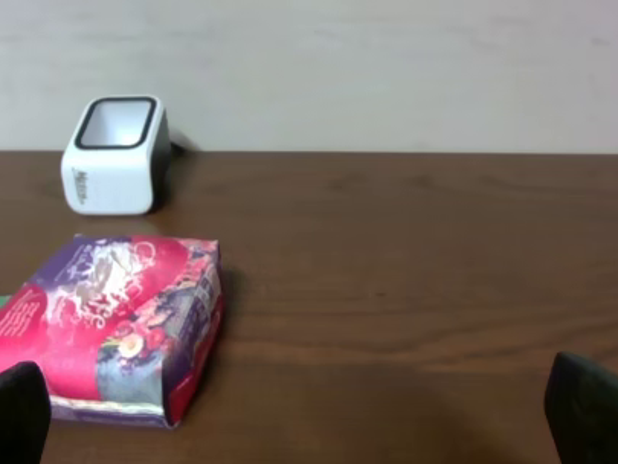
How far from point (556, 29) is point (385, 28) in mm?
176

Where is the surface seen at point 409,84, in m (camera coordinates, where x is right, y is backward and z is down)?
(0.113, -0.558, -0.165)

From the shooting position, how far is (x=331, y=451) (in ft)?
0.879

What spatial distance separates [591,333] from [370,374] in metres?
0.155

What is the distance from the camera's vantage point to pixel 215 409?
11.43 inches

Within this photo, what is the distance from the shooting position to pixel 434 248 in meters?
0.429

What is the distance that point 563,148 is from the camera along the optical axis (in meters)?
0.588

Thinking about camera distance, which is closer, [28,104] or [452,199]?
[452,199]

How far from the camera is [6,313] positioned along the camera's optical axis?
275 millimetres

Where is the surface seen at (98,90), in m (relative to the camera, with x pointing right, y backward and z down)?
(-0.255, -0.584, -0.170)

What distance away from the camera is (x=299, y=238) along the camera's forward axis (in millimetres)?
444

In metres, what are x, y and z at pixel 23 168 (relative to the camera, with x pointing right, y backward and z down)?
(-0.347, -0.584, -0.077)

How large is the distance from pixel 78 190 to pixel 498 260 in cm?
38.5

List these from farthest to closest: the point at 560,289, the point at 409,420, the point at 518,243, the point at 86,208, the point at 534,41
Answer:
the point at 534,41
the point at 86,208
the point at 518,243
the point at 560,289
the point at 409,420

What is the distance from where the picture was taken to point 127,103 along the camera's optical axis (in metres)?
0.511

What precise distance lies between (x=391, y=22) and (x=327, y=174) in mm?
175

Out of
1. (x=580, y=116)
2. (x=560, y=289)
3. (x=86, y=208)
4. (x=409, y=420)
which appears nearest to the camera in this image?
(x=409, y=420)

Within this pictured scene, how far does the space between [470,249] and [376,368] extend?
0.161 meters

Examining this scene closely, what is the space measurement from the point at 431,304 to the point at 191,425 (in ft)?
0.614

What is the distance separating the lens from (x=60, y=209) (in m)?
0.494

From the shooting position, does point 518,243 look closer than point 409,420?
No

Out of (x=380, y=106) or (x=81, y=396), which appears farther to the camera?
(x=380, y=106)

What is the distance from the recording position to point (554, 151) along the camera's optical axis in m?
0.591
